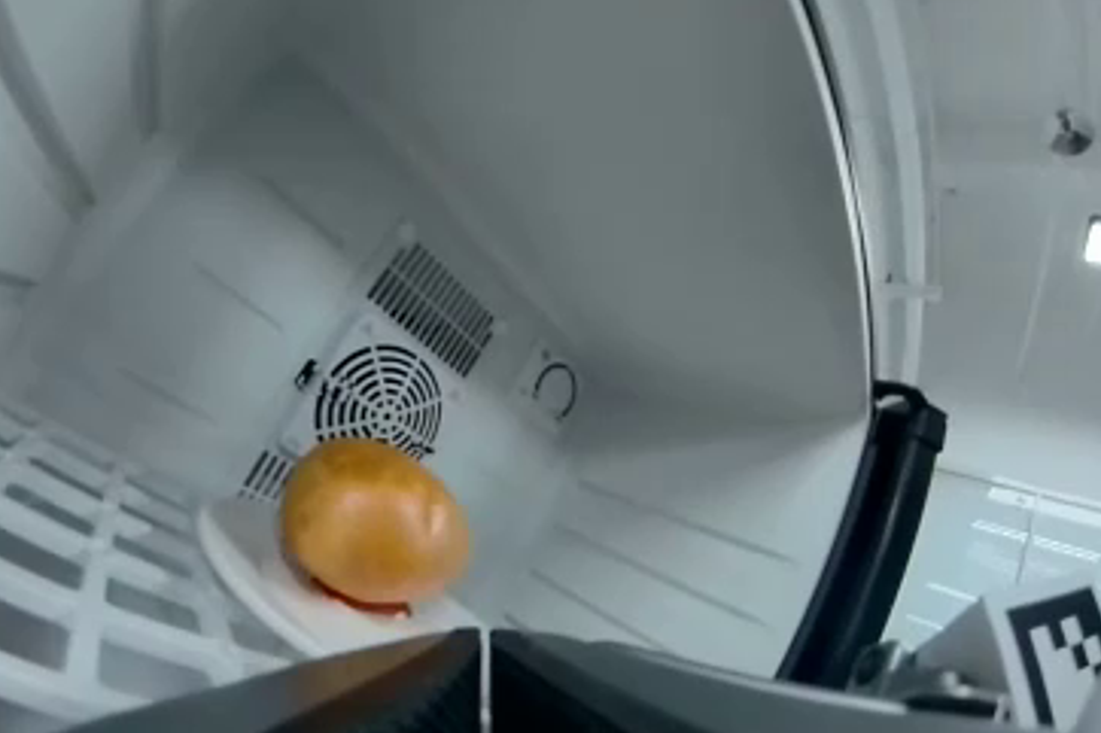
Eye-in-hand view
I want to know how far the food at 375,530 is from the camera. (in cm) About 14.9 cm
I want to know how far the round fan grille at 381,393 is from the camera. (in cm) About 26.2 cm
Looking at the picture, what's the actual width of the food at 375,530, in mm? About 69 mm
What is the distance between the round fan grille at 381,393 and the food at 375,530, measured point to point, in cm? About 12.6 cm
